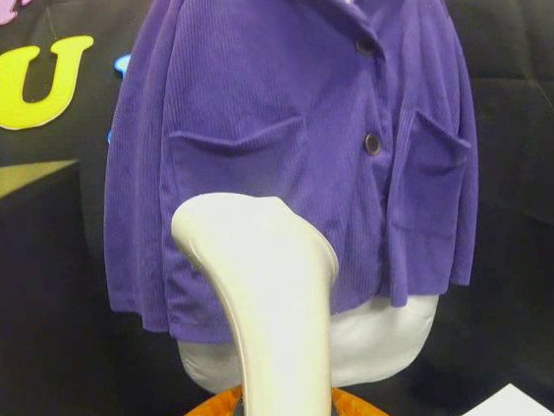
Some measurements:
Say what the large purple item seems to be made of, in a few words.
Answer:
Ribbed corduroy fabric
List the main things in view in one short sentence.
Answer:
There is a purple jacket, a smooth cream-coloured tool with a curved head, and a yellow letter U against a black backdrop.
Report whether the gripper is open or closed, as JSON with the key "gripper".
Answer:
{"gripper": "closed"}
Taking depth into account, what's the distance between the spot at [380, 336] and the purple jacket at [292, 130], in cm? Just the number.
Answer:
28.9
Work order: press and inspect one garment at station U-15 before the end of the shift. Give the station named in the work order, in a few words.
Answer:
Station U-15
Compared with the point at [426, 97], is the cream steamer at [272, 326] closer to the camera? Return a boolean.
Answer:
True
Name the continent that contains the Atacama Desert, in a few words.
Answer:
South America
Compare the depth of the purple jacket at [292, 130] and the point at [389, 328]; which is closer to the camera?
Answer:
purple jacket at [292, 130]
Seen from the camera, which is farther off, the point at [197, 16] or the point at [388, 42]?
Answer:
point at [388, 42]
